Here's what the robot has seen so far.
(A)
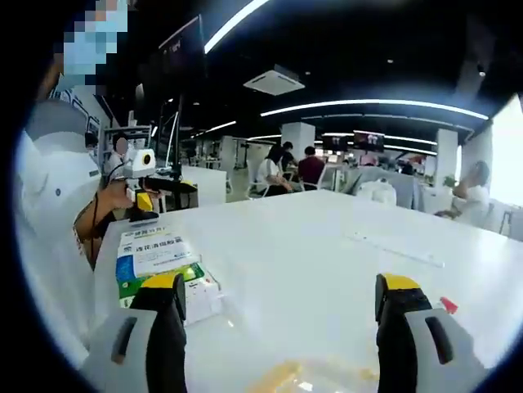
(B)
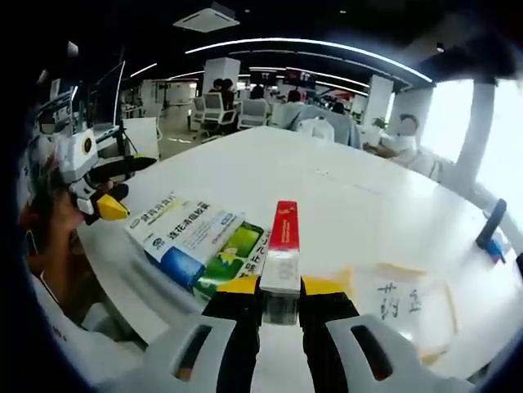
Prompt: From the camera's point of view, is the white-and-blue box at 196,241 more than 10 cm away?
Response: Yes

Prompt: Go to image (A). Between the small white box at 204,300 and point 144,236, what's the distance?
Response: Approximately 17 cm

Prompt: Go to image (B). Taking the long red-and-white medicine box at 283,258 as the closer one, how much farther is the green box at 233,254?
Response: Approximately 7 cm

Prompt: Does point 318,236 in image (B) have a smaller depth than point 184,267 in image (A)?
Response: No

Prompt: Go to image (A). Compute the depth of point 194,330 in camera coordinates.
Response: Approximately 14 cm

